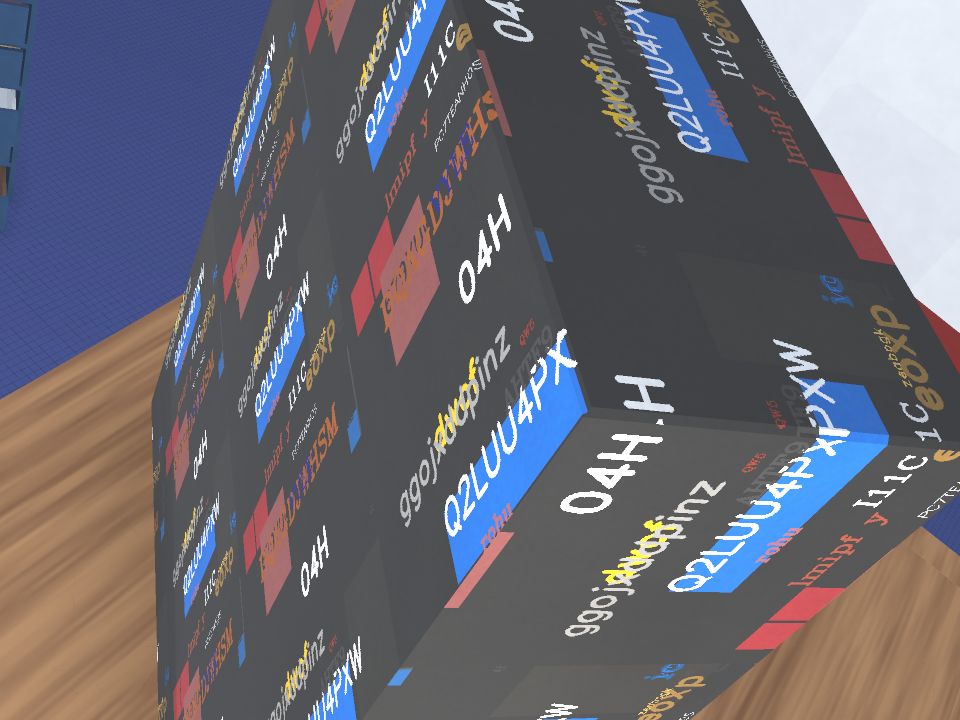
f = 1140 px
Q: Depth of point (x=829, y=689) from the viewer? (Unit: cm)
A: I'd estimate 40.0 centimeters.
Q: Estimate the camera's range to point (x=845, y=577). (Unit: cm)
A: Looks like 15.7 centimeters.
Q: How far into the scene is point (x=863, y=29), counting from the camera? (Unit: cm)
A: Point (x=863, y=29) sits about 269.1 centimeters away.
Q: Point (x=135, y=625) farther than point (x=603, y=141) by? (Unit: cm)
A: My estimate is 16.9 centimeters.
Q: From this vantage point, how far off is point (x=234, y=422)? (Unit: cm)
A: Roughly 25.5 centimeters.
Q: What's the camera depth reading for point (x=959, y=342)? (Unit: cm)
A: Looks like 153.4 centimeters.
